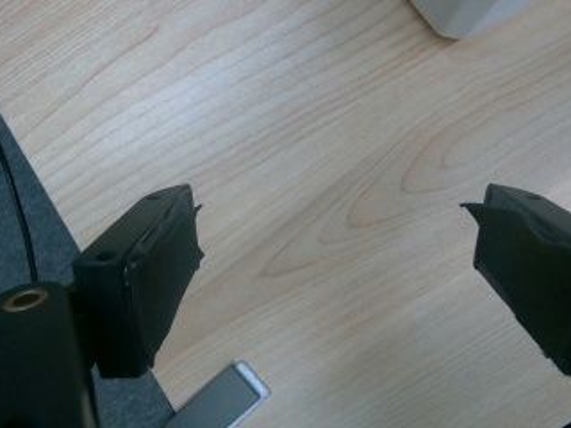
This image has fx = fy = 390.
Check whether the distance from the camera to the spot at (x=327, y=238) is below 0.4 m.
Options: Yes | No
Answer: Yes
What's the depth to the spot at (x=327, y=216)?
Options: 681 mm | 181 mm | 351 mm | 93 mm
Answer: 181 mm
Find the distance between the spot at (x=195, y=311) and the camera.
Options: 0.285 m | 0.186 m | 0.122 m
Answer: 0.186 m
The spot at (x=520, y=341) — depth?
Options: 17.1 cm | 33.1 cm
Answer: 17.1 cm
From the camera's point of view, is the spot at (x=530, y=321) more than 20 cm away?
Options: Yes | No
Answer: No
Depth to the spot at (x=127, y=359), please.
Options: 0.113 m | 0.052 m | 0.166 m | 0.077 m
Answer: 0.077 m
